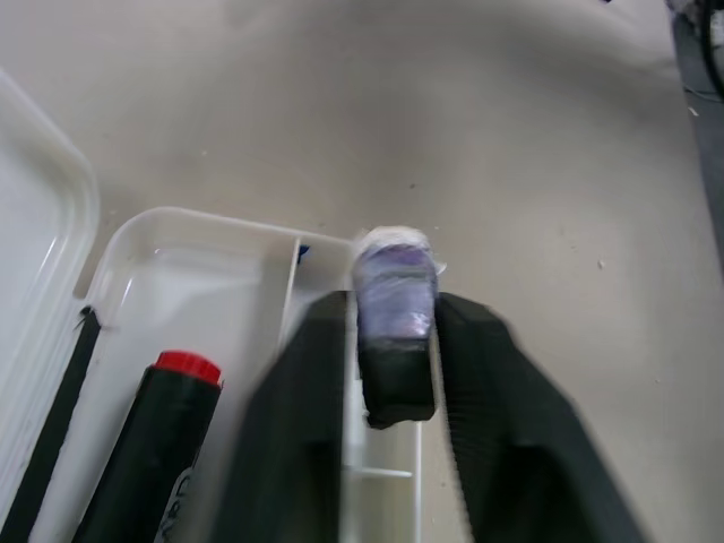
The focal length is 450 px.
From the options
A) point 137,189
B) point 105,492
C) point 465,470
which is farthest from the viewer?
point 137,189

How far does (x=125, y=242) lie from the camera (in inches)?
5.25

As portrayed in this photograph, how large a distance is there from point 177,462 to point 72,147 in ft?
0.32

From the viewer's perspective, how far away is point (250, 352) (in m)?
0.14

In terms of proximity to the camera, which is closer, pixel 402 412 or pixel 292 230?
pixel 402 412

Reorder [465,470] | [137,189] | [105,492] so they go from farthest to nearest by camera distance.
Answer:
[137,189] → [105,492] → [465,470]

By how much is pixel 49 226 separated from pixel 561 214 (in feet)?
0.62

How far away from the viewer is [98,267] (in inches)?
5.11

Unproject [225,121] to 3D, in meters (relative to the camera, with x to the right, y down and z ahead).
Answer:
(-0.051, -0.058, 0.167)

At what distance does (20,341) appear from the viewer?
0.11m

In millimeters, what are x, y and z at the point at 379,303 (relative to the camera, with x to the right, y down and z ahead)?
(4, 6, 89)

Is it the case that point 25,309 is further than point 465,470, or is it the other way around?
point 25,309

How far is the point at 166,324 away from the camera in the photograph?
13.5 cm

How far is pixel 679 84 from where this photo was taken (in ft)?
0.84

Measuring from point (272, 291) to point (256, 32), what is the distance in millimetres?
123

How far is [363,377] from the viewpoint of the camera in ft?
0.28

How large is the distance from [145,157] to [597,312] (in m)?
0.18

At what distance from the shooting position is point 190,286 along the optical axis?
0.14 meters

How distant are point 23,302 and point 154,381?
0.04 meters

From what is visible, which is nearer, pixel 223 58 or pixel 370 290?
pixel 370 290

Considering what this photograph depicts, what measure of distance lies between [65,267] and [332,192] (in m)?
0.09

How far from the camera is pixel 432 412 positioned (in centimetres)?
8.5

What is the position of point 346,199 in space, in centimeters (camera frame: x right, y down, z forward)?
(-0.5, -2.8, 16.5)
